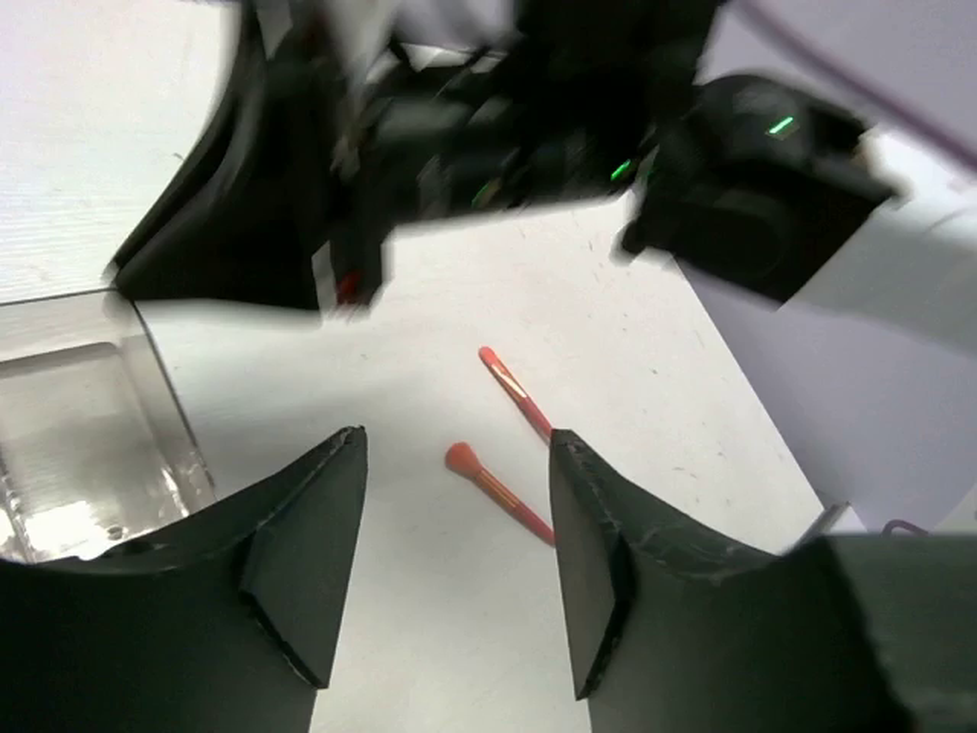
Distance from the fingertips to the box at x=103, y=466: 10.7 inches.
